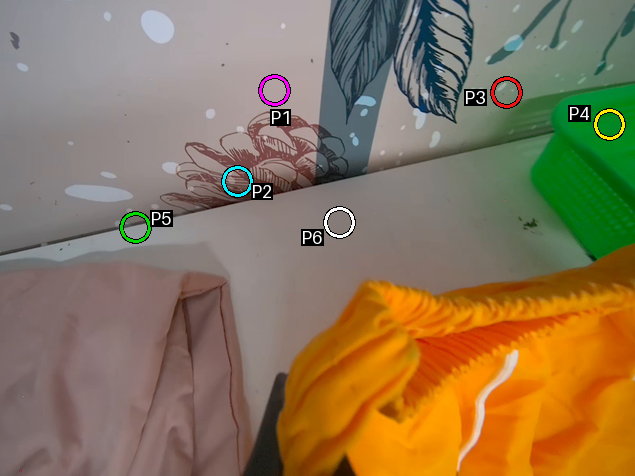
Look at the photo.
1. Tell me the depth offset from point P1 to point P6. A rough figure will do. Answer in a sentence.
The camera's distance to point P6 is greater than its distance to point P1 by 9 centimeters.
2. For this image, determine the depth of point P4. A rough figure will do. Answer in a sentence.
Seen from the camera, point P4 lies at a depth of 44 centimeters.
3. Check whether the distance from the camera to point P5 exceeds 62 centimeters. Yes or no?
No.
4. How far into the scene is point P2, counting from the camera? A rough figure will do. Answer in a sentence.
The camera sees point P2 at a depth of 36 centimeters.
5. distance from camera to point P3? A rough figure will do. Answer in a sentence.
From the lens, point P3 is about 42 centimeters away.
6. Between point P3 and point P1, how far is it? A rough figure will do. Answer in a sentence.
The distance separating point P1 and point P3 is roughly 35 centimeters.
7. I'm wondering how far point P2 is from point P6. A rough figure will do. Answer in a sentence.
From point P6 to point P2 it is 15 centimeters.
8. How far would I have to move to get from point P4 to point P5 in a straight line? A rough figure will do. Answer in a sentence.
Point P4 and point P5 are 70 centimeters apart.
